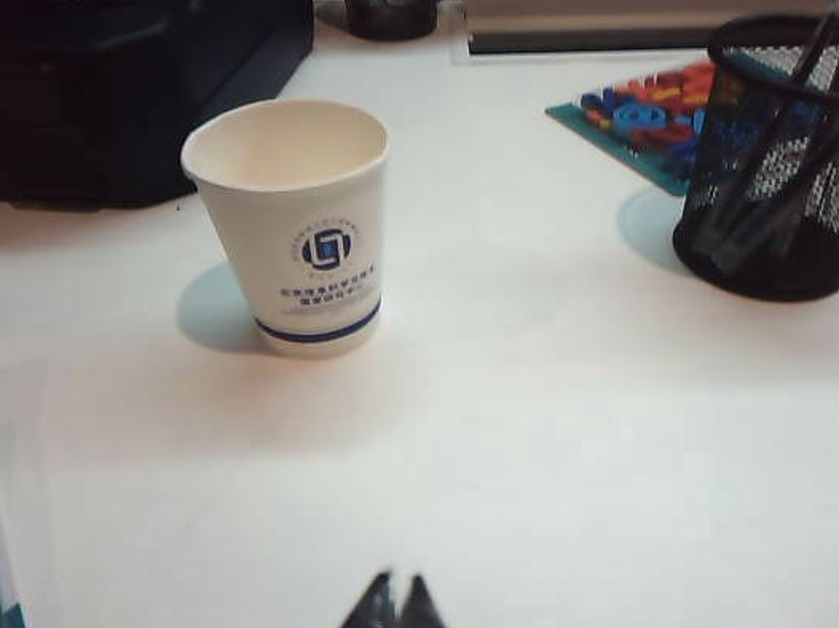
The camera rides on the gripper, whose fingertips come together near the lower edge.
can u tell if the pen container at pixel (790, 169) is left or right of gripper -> right
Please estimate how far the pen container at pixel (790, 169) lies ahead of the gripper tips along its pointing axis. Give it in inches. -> 8.6
